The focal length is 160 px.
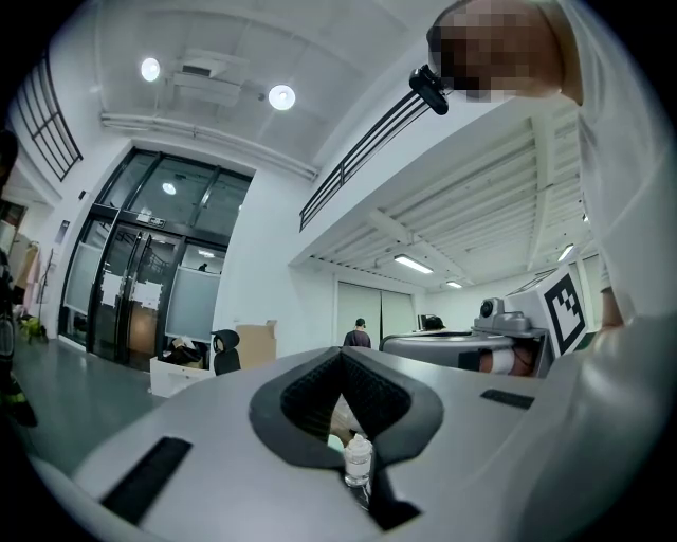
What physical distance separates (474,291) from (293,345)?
6.082 metres

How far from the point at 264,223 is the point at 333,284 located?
2.057m

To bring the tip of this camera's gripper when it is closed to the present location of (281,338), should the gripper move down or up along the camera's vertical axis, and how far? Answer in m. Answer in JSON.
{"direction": "down", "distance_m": 1.225}

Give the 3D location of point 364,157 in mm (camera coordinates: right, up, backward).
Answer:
(348, 1539, -1885)

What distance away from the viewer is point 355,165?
79.59 inches

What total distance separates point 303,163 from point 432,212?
10.941 feet

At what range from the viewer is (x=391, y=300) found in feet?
16.620

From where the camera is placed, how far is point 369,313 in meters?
4.381

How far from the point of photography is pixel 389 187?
4.248 feet

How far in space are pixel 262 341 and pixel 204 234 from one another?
2.378 metres

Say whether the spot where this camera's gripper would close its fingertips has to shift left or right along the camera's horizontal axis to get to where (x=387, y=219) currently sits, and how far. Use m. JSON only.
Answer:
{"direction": "right", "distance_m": 0.637}

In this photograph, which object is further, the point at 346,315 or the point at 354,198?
the point at 346,315

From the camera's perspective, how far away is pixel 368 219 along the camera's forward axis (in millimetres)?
1868

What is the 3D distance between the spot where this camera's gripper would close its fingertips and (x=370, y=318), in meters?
4.521

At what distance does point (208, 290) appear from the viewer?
2510mm

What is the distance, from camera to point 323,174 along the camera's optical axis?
3528mm

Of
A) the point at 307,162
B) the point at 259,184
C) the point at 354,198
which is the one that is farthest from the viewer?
the point at 307,162

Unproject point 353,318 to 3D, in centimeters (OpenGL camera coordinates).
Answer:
(39.0, -124.6, -401.6)

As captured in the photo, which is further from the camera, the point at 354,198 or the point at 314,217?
the point at 314,217

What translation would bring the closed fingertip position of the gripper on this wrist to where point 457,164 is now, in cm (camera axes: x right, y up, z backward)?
(113.8, 107.5, -104.6)

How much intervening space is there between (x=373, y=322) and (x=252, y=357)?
3.226 metres

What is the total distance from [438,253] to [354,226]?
6.221 ft

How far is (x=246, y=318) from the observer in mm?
2525

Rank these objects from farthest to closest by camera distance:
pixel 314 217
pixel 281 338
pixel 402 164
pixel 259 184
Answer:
pixel 259 184 > pixel 281 338 > pixel 314 217 > pixel 402 164

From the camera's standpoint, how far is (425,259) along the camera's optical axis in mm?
3174

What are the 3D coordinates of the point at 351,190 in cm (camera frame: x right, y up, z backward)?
(14.3, 88.6, -164.4)
